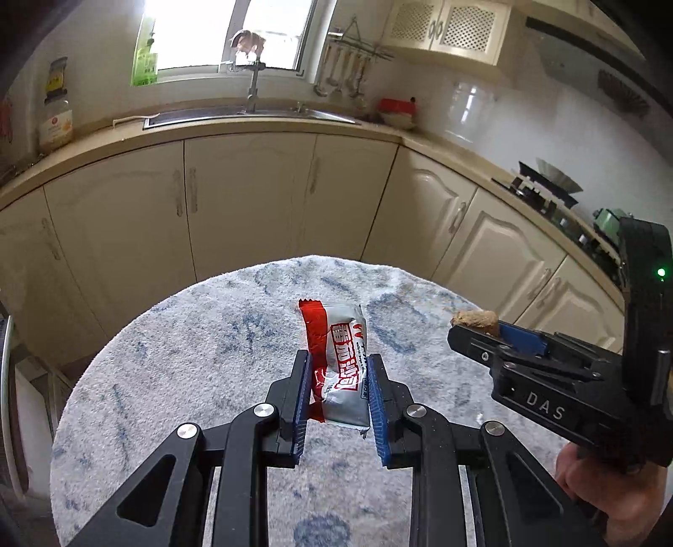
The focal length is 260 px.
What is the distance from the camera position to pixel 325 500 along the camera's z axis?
0.470 ft

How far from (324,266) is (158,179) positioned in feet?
1.865

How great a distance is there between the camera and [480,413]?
216mm

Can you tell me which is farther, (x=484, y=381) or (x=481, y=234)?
(x=481, y=234)

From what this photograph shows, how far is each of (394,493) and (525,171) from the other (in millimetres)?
1064

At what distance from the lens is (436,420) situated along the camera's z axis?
0.070 m

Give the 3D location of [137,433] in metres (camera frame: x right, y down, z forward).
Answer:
(-0.154, 0.106, 0.136)

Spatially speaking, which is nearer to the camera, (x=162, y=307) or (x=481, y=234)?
(x=162, y=307)

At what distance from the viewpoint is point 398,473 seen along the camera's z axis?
0.547ft

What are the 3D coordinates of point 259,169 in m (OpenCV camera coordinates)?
(-0.239, -0.377, 0.715)

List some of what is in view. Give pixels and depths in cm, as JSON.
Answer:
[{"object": "towel-covered round table", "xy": [189, 357], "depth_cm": 19.8}, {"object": "red-and-white snack wrapper", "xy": [340, 335], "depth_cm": 13.4}]

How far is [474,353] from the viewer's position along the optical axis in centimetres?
14.8

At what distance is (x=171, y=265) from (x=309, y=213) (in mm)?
533

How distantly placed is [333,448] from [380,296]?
18.0 centimetres

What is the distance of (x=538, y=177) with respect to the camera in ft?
2.267

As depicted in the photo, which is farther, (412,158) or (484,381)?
(412,158)

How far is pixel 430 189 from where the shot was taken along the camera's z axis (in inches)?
38.06

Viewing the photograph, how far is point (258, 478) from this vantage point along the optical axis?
0.161 feet
